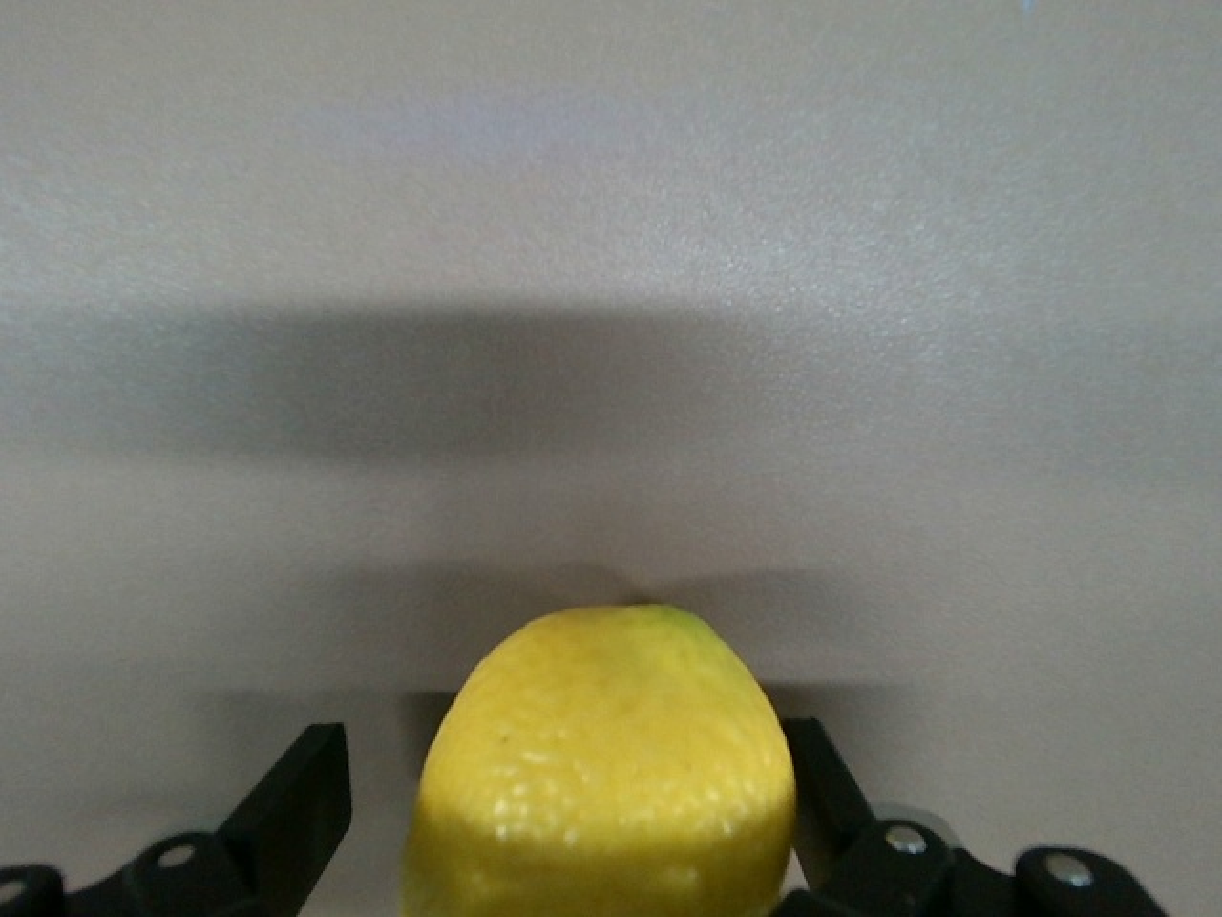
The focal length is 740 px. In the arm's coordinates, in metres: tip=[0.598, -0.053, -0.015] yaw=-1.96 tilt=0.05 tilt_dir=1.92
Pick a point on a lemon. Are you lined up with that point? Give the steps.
Lemon: pixel (608, 774)
Spot straight below the gripper: (567, 730)
Error right in the image ≈ 0.011 m
Error up in the image ≈ 0.021 m (measured in the arm's xy plane; from this camera angle, the point appears below the landing spot)
Image right, in the arm's axes = (cos(yaw), sin(yaw)) = (cos(-1.96), sin(-1.96)) = (-0.379, -0.925)
Image up, in the arm's axes = (-sin(yaw), cos(yaw)) = (0.925, -0.379)
Move = error right × image right + error up × image up = 0.011 × (-0.379, -0.925) + 0.021 × (0.925, -0.379) = (0.015, -0.018) m
Goal = tip + move = (0.598, -0.053) + (0.015, -0.018) = (0.613, -0.071) m
Length of the move = √(0.015² + (-0.018)²) = 0.023 m
Lined up (within 0.02 m)? 0.023 ≥ 0.02, so no
